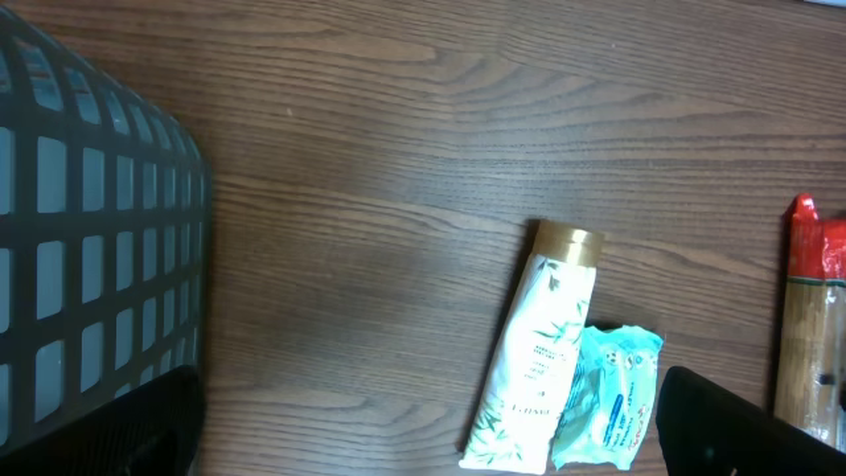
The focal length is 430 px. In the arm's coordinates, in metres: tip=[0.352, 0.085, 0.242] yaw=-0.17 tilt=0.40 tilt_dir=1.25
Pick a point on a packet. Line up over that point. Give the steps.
Packet: at (603, 423)
Where the gripper would land: (403, 263)
Offset right in the picture ≈ 0.154 m
Offset up in the picture ≈ -0.120 m
Picture right, in the arm's axes = (cos(yaw), sin(yaw)) = (cos(-0.17), sin(-0.17)) = (0.986, -0.169)
Picture up, in the arm's axes = (-sin(yaw), cos(yaw)) = (0.169, 0.986)
Move = offset right · picture right + offset up · picture up = 0.154 · (0.986, -0.169) + (-0.120) · (0.169, 0.986) = (0.132, -0.144) m
New position = tip + move = (0.352, 0.085) + (0.132, -0.144) = (0.484, -0.059) m
Length of the move = √(0.132² + (-0.144)²) = 0.195 m
Lined up before moving (within 0.02 m)? 0.195 ≥ 0.02, so no
